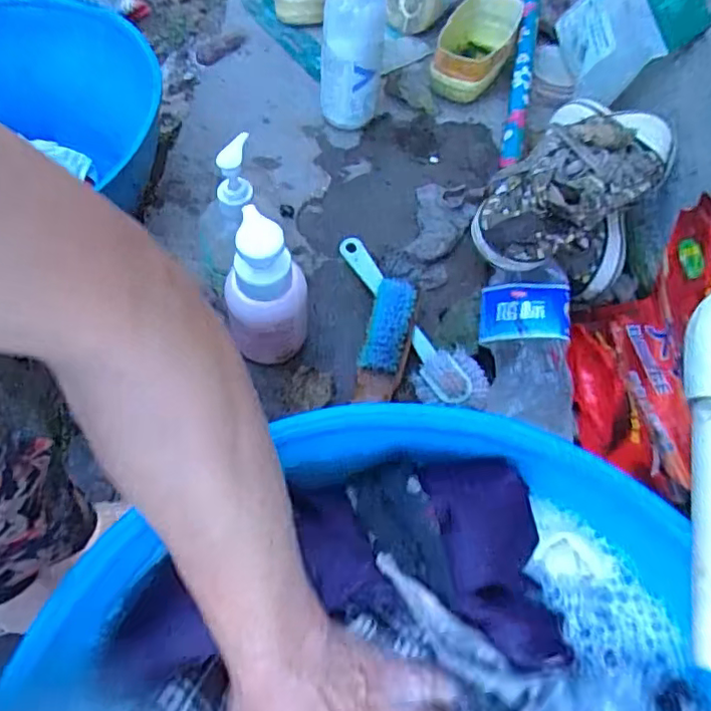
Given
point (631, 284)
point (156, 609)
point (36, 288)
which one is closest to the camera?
point (36, 288)

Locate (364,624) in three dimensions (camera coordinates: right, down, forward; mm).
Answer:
(3, 146, 349)

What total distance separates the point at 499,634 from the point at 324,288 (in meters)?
0.350

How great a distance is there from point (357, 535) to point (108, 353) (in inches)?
7.50

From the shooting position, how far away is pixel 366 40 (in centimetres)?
59.6

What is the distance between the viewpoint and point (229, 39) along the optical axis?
757 millimetres

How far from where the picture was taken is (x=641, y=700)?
1.130ft

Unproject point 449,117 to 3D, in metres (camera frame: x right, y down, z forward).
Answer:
(0.114, -0.291, 0.723)

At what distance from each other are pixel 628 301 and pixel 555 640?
0.353m

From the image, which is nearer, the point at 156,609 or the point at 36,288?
the point at 36,288

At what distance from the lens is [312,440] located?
35.1 cm

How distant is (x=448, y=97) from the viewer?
724 mm

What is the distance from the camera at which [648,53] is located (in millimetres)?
620

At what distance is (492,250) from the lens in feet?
1.663

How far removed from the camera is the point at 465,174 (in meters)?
0.674

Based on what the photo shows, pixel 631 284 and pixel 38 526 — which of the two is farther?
pixel 631 284

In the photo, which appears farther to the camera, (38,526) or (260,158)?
(260,158)

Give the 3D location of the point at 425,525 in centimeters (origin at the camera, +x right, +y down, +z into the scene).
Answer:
(3.6, 9.0, 33.8)

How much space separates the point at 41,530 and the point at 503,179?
1.435 ft

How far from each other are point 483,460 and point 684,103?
451 millimetres

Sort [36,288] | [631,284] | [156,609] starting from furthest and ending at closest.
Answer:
[631,284], [156,609], [36,288]

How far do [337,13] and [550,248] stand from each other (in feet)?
1.035

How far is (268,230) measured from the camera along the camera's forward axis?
43.1cm
